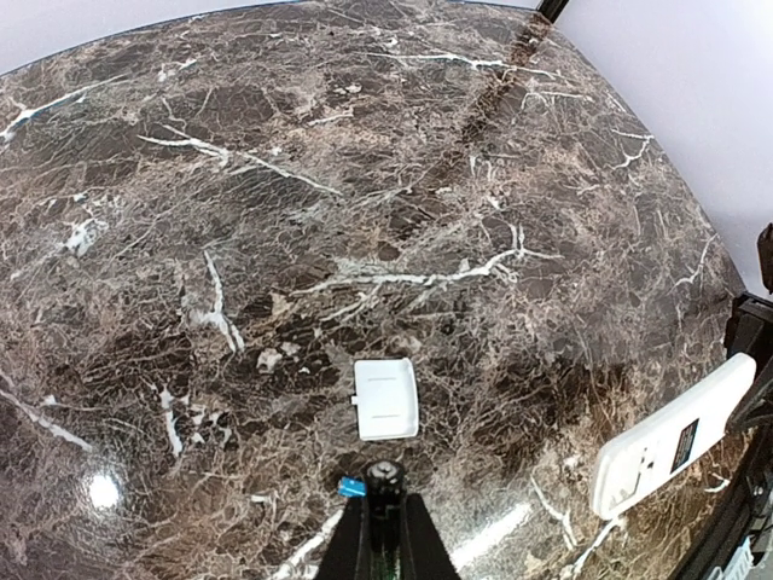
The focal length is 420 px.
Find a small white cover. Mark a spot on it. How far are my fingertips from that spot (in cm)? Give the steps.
Where the fingertips would meet: pixel (386, 511), depth ≈ 9.2 cm
Small white cover: pixel (384, 383), depth ≈ 25.1 cm
Ahead = object depth - fingertip depth = 25.1 - 9.2 = 15.9 cm
Right of the fingertips ≈ 0.3 cm
Down from the fingertips ≈ 0.2 cm
Distance = √(ahead² + right² + down²) = √(15.9² + 0.3² + 0.2²) = 15.9 cm
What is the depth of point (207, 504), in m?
0.20
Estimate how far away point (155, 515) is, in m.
0.19
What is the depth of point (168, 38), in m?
0.33
